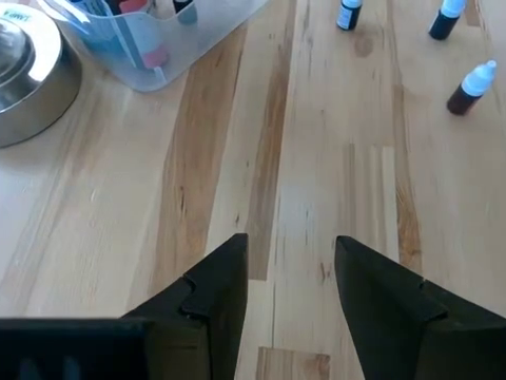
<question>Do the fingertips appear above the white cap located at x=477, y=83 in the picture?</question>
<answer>No.</answer>
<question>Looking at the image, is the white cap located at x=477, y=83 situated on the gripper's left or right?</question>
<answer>Should be right.</answer>
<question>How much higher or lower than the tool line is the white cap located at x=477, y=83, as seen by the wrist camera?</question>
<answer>4.6 centimeters up.</answer>
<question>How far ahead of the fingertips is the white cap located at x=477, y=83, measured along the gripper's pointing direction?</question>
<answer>The white cap located at x=477, y=83: 17.2 centimeters.</answer>
